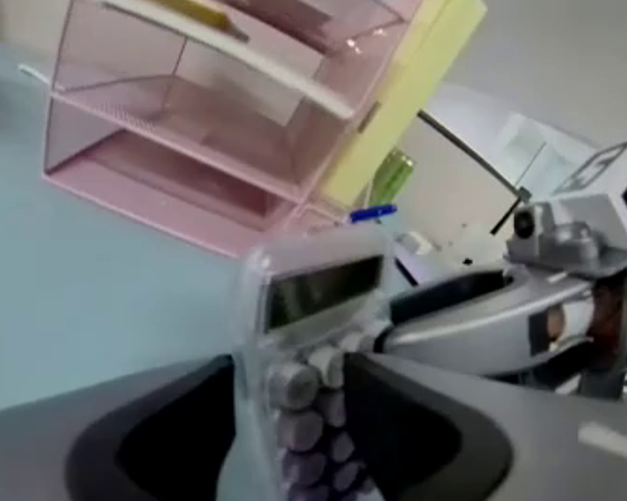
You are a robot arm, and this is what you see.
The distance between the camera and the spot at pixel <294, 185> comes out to 0.255m.
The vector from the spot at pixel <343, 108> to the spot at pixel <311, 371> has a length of 0.144m.
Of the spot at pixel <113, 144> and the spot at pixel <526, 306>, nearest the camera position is the spot at pixel <526, 306>.
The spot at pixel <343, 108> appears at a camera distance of 0.160m.
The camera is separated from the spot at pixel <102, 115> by 0.164m.
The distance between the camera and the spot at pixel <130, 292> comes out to 0.174m.
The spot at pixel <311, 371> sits 0.106m from the camera.
